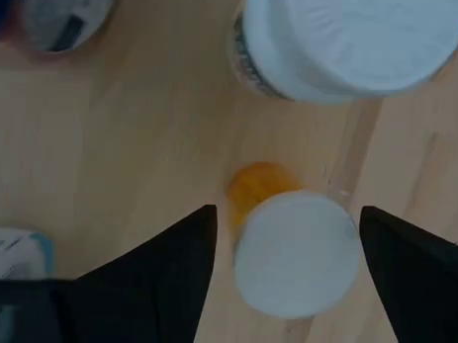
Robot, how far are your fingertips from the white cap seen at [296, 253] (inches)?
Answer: 0.4 inches
